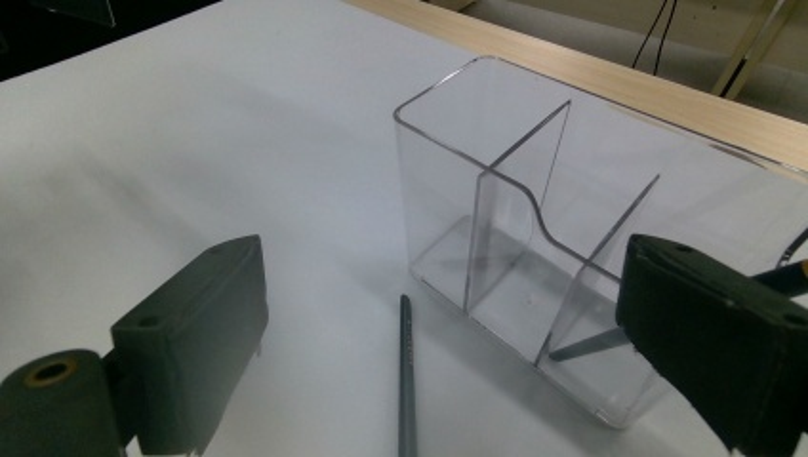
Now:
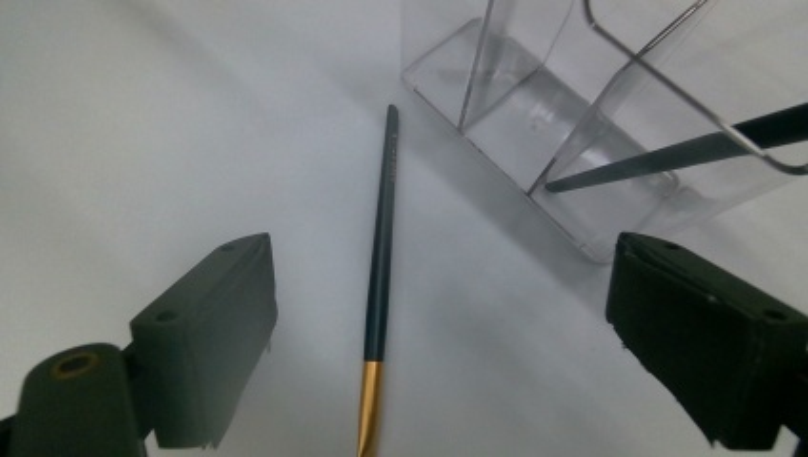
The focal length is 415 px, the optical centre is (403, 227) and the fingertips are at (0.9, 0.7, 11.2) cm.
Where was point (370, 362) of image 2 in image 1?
out of view
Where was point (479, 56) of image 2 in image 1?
[473, 245]
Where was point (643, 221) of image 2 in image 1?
[647, 381]
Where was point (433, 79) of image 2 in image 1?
[437, 268]
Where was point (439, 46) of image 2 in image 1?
[438, 241]
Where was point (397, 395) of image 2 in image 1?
out of view
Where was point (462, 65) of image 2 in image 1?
[459, 255]
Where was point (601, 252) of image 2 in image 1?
[617, 416]
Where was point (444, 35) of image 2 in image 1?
[442, 231]
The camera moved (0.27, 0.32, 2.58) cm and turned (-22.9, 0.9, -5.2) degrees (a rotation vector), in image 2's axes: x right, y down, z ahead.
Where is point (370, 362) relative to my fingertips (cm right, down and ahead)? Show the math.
In image 1: out of view, so can't triangulate
Depth ≈ 14.9 cm
Right of the camera = (x − centre x) × depth ÷ focal length = (370 − 403) × 14.9 ÷ 415 = -1.2 cm
Down from the camera = (y − centre y) × depth ÷ focal length = (362 − 227) × 14.9 ÷ 415 = 4.8 cm
Offset = (right, down, depth) − fingertips = (-1.2, 4.8, 14.9) − (0.9, 0.7, 11.2) = (-2.1, 4.1, 3.7) cm
Between the fingers? no
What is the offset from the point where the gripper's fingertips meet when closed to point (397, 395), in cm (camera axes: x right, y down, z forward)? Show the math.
In image 1: out of view, so can't triangulate
Depth ≈ 15.1 cm
Right of the camera = (x − centre x) × depth ÷ focal length = (397 − 403) × 15.1 ÷ 415 = -0.2 cm
Down from the camera = (y − centre y) × depth ÷ focal length = (395 − 227) × 15.1 ÷ 415 = 6.1 cm
Offset = (right, down, depth) − fingertips = (-0.2, 6.1, 15.1) − (0.9, 0.7, 11.2) = (-1.1, 5.4, 3.9) cm
Between the fingers? no
